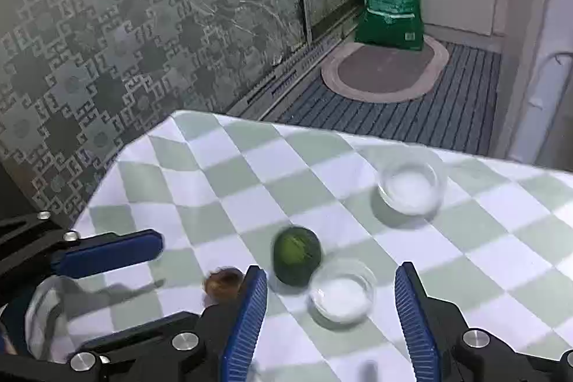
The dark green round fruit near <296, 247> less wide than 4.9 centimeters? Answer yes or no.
Yes

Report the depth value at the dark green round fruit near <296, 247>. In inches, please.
The dark green round fruit near <296, 247> lies at roughly 7 inches from the camera.

